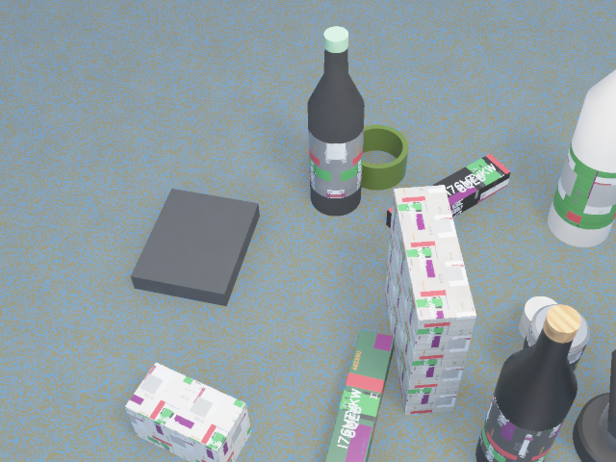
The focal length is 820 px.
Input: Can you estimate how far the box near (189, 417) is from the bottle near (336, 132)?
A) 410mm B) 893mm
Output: A
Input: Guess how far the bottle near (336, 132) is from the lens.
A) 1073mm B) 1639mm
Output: A
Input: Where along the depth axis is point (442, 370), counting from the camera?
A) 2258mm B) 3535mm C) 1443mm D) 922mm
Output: D
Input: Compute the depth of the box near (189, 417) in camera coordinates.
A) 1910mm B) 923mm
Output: B
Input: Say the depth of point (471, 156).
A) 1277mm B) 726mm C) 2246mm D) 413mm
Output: A
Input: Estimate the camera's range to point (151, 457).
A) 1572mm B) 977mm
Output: B
